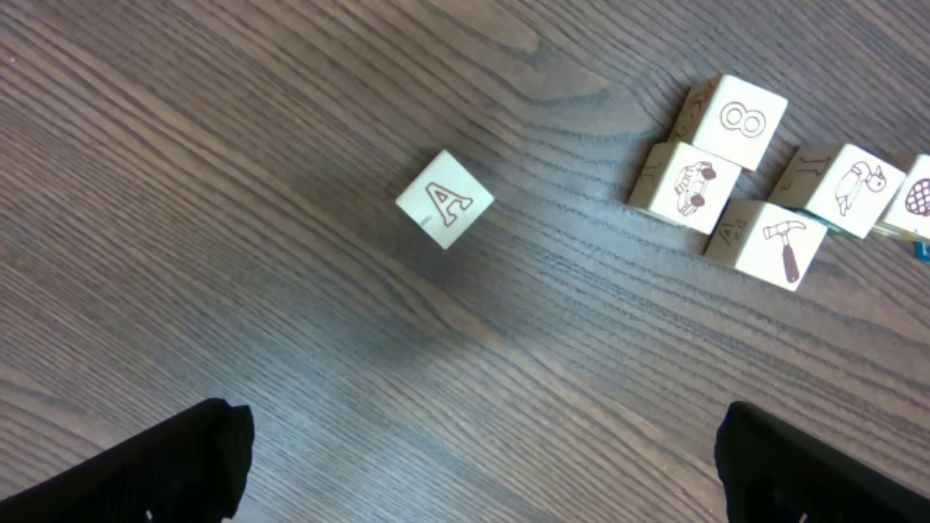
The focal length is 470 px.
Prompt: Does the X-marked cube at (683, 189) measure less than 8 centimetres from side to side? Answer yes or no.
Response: yes

